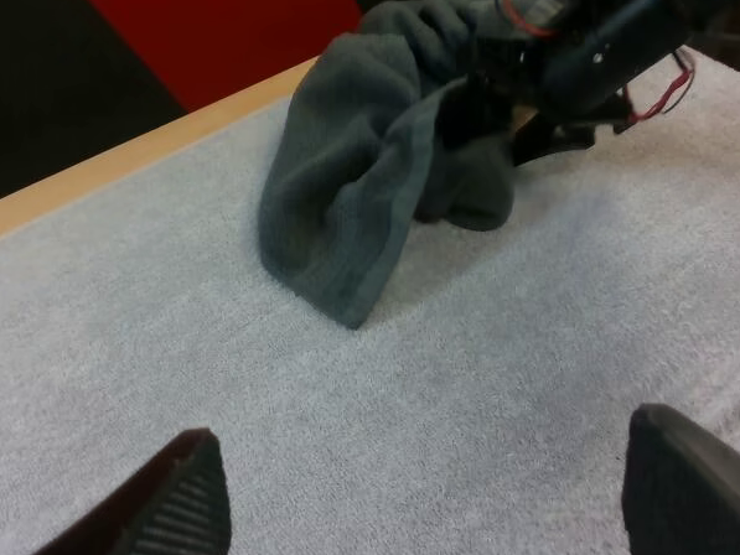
1. Relative to the point at [605, 319], how far back does the point at [71, 48] sit? Report lengths in centimeters. Tell me briefly.
Close to 40.0 centimeters.
2. What distance is the towel @ [342, 207] from the camera at? Report lengths in centimeters. Tell me briefly.
Roughly 53.3 centimeters.
3. How far does the towel @ [342, 207] sit from the point at [263, 413]? Report lengths in centimeters. Answer in a sentence.
My estimate is 15.8 centimeters.
